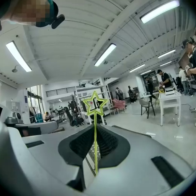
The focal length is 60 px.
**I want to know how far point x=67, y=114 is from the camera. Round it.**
roughly 2.02 m

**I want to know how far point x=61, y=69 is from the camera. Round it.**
roughly 2.21 m

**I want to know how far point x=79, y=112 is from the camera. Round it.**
roughly 2.90 m

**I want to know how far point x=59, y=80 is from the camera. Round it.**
roughly 2.71 m

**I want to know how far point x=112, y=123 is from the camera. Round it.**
roughly 2.16 m

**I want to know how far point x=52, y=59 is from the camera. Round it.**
roughly 1.45 m

